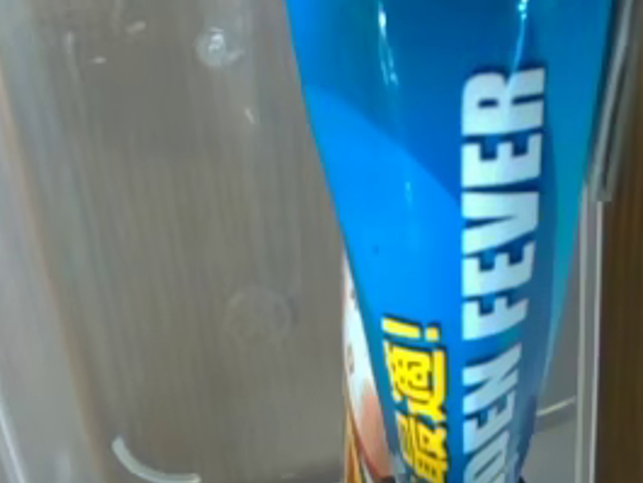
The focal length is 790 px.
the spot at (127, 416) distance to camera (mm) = 264
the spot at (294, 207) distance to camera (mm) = 251
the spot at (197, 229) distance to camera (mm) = 247
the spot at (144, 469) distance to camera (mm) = 271
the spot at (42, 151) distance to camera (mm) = 232
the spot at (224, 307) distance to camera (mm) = 258
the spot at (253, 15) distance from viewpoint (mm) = 230
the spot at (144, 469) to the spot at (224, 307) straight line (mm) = 62
